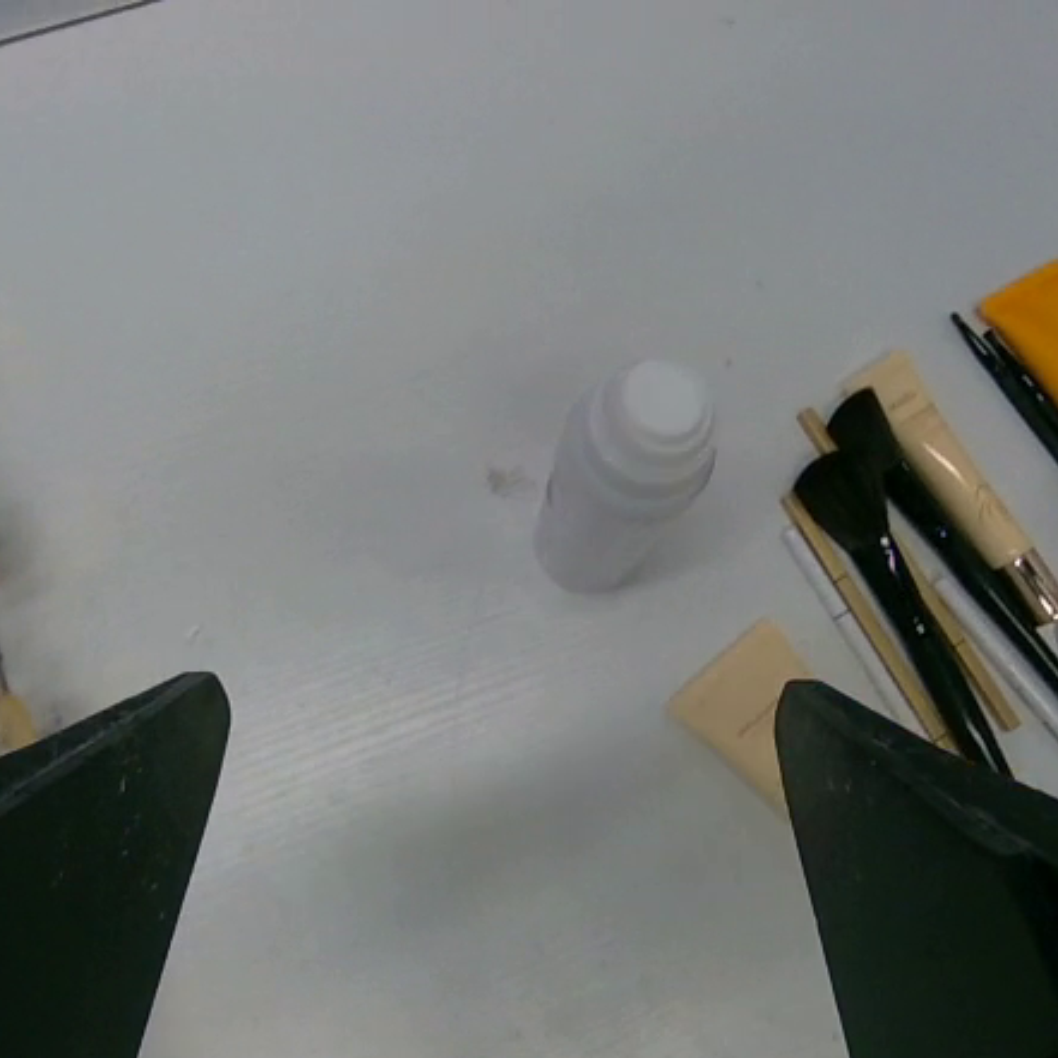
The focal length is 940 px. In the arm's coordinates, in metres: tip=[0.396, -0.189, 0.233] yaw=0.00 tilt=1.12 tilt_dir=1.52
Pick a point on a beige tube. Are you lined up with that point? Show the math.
Beige tube: pixel (749, 711)
Going straight down, the gripper lands at: (468, 764)
Offset right in the picture ~ 0.106 m
Offset up in the picture ~ 0.020 m
Picture right, in the arm's axes = (cos(yaw), sin(yaw)) = (cos(0.00), sin(0.00)) = (1.000, 0.000)
Picture up, in the arm's axes = (-sin(yaw), cos(yaw)) = (0.000, 1.000)
Move = offset right * picture right + offset up * picture up = 0.106 * (1.000, 0.000) + 0.020 * (0.000, 1.000) = (0.106, 0.020) m
Target = tip + move = (0.396, -0.189) + (0.106, 0.020) = (0.502, -0.169) m
Distance to move = sqrt(0.106**2 + 0.020**2) = 0.108 m
Lined up (within 0.02 m)? 0.108 >= 0.02, so no
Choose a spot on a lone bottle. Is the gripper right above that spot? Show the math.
Lone bottle: pixel (624, 478)
Going straight down, the gripper lands at: (468, 764)
Offset right in the picture ~ 0.035 m
Offset up in the picture ~ 0.065 m
Picture right, in the arm's axes = (cos(yaw), sin(yaw)) = (cos(0.00), sin(0.00)) = (1.000, 0.000)
Picture up, in the arm's axes = (-sin(yaw), cos(yaw)) = (0.000, 1.000)
Move = offset right * picture right + offset up * picture up = 0.035 * (1.000, 0.000) + 0.065 * (0.000, 1.000) = (0.035, 0.065) m
Target = tip + move = (0.396, -0.189) + (0.035, 0.065) = (0.431, -0.124) m
Distance to move = sqrt(0.035**2 + 0.065**2) = 0.074 m
Lined up (within 0.02 m)? 0.074 >= 0.02, so no
